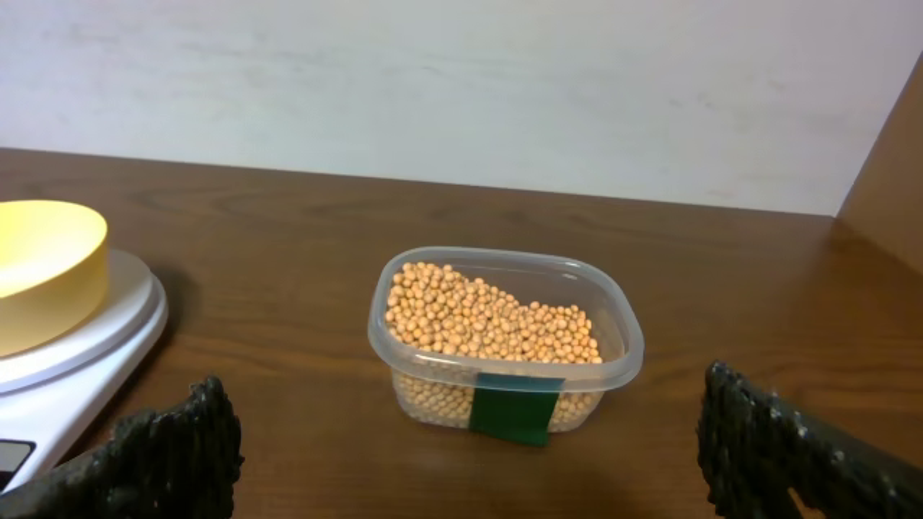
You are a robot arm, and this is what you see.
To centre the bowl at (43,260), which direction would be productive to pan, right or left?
Left.
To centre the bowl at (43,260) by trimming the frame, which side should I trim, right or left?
Right.
